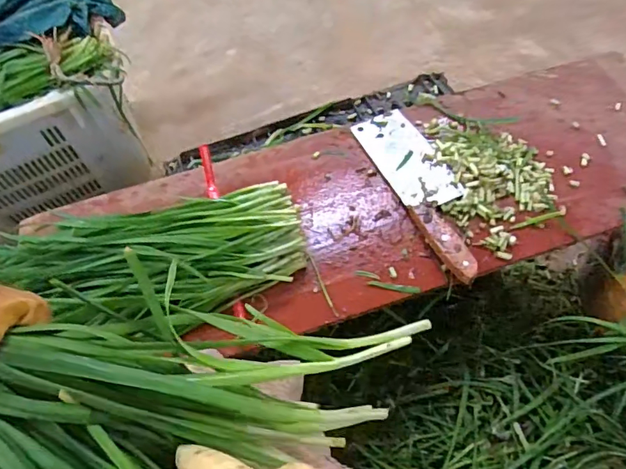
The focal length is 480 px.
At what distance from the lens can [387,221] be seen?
610mm

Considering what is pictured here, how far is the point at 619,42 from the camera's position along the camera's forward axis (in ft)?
4.444

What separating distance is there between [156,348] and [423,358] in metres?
0.514

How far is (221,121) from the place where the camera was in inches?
48.73

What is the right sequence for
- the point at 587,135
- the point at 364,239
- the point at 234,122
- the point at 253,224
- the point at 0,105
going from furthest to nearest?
the point at 234,122, the point at 0,105, the point at 587,135, the point at 364,239, the point at 253,224

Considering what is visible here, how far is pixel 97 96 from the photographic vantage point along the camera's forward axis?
76.7 centimetres

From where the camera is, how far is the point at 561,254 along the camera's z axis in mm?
1016

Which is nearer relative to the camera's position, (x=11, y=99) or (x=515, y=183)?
(x=515, y=183)

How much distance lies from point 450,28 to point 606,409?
112.1 cm

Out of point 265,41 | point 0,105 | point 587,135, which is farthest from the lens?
point 265,41

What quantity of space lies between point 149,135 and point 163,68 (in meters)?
0.234

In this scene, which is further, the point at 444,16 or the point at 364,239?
the point at 444,16

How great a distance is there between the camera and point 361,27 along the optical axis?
4.713 feet

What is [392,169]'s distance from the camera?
653 mm

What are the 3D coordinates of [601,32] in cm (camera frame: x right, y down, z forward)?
(80.9, -56.8, 137.2)

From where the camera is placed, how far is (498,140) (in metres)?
0.671

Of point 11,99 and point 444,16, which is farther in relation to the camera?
point 444,16

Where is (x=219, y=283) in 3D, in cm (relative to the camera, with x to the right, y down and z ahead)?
(-10.2, 5.4, 52.7)

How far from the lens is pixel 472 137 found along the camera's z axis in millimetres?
672

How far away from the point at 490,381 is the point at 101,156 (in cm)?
76.3

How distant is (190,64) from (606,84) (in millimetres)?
1014

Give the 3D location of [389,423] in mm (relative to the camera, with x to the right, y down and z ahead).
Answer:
(106, 262, 673)

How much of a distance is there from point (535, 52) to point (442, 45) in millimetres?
249
